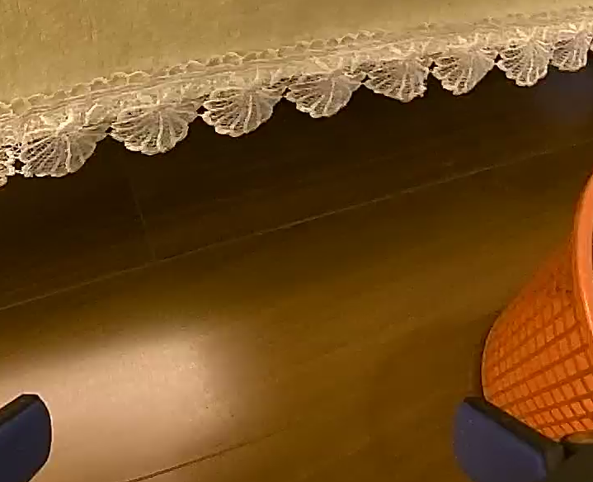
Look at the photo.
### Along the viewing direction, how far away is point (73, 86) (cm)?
26.2 centimeters

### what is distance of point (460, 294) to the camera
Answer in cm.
43.9 centimeters

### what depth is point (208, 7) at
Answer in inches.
10.0 inches

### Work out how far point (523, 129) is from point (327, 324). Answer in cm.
26.1 centimeters

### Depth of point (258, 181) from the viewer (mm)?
431 millimeters

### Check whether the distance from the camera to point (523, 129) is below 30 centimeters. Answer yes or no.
no

